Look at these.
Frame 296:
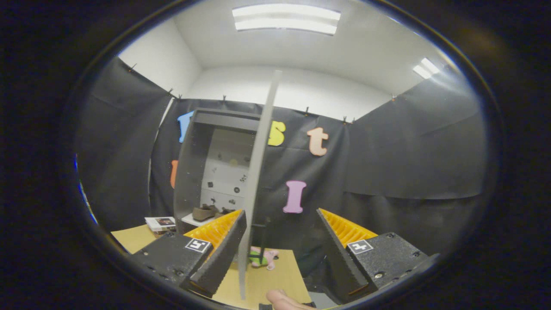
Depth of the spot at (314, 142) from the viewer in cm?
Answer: 116.5 cm
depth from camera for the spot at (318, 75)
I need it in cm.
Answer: 149.3 cm
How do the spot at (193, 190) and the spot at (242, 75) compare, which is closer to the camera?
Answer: the spot at (193, 190)
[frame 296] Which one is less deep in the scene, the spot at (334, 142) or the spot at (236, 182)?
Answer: the spot at (236, 182)
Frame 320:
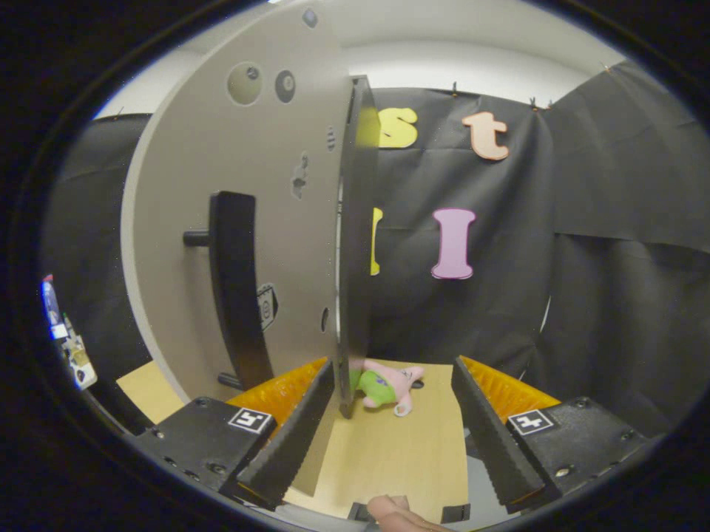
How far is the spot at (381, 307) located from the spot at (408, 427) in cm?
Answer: 58.4 cm
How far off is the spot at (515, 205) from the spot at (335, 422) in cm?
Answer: 106.4 cm
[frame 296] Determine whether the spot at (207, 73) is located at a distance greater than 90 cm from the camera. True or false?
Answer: true
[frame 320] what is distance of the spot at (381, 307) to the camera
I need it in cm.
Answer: 100.3 cm
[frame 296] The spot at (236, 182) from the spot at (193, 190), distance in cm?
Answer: 26.5 cm
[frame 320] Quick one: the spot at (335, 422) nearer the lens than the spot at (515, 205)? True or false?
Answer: true
